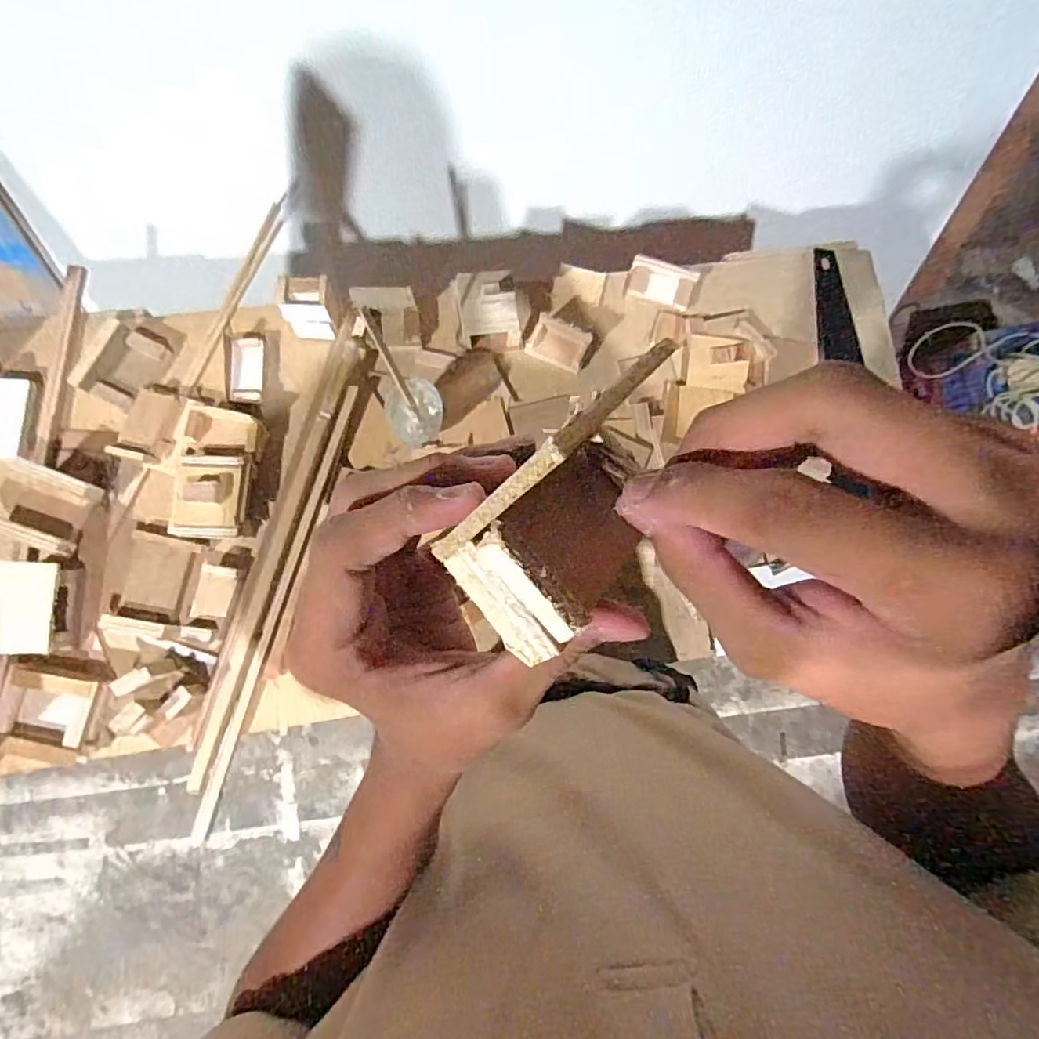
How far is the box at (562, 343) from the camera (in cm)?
76.2
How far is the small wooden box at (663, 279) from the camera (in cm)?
78.4
